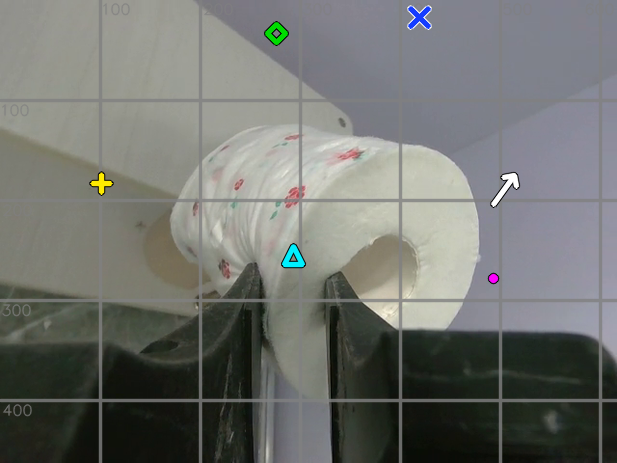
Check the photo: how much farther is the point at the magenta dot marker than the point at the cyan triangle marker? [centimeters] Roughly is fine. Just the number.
37
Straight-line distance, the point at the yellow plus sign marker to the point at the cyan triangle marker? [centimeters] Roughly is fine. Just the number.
48
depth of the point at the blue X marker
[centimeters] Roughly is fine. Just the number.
41
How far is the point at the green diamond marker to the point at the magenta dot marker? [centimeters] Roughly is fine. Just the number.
41
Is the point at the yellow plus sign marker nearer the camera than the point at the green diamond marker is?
No.
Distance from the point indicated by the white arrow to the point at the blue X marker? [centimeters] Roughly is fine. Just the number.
25
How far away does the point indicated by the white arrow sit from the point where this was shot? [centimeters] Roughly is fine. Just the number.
52
